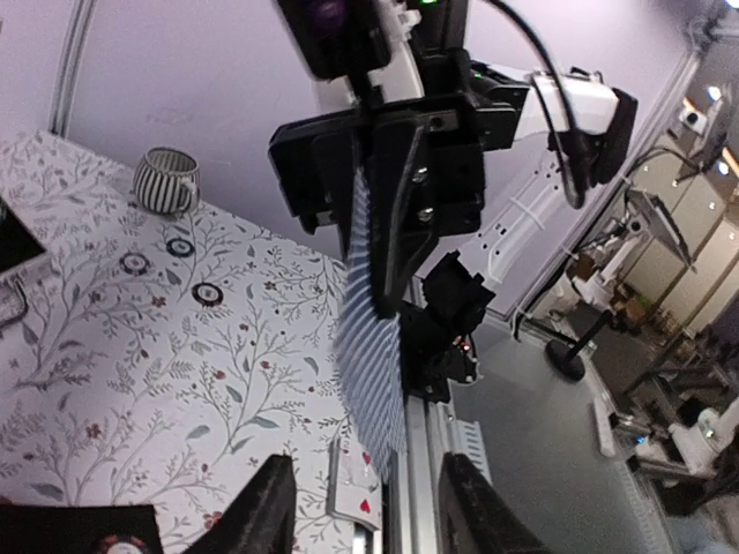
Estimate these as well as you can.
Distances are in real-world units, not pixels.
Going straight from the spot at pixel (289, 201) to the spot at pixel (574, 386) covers 750 mm.
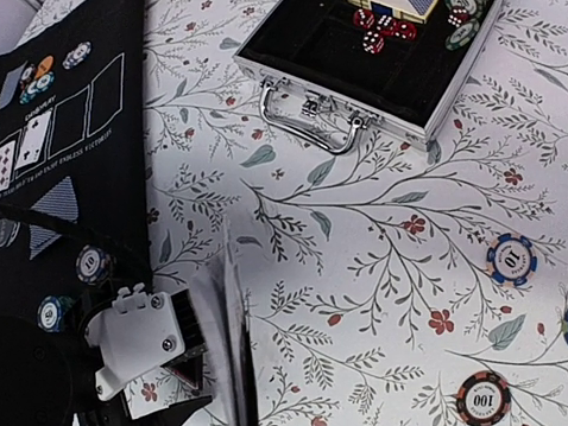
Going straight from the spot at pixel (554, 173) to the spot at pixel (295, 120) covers 230 mm.
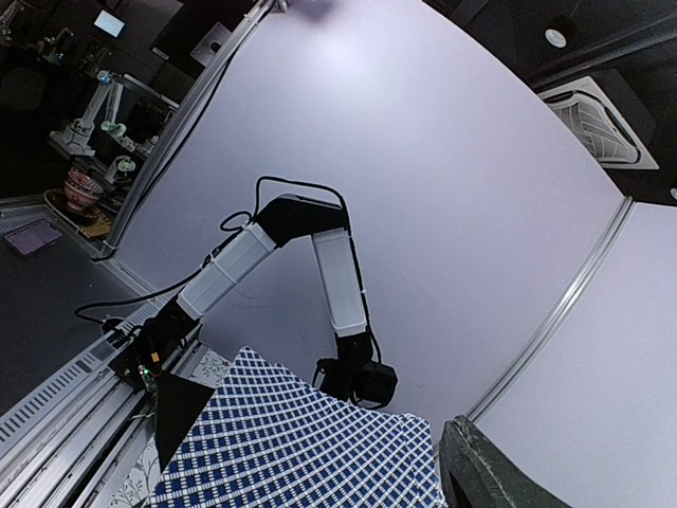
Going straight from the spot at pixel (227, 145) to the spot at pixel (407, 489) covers 765 mm.
